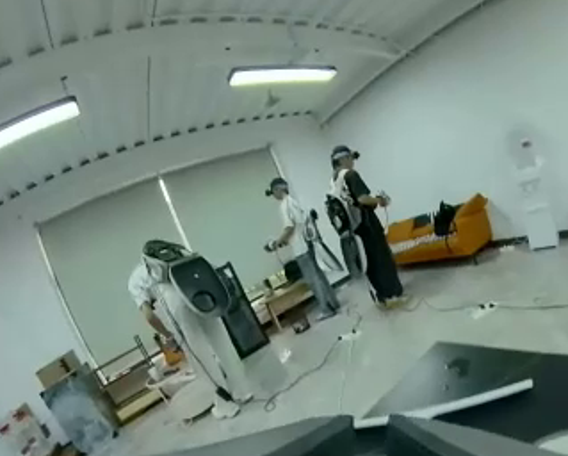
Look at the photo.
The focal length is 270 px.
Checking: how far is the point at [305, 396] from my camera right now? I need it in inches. The point at [305, 396] sits about 64.4 in away.
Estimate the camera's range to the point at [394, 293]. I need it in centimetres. About 237.7 cm from the camera.
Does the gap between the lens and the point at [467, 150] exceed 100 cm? yes
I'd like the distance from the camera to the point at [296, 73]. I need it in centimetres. Maybe 264.0 cm.
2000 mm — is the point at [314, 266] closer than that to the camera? no
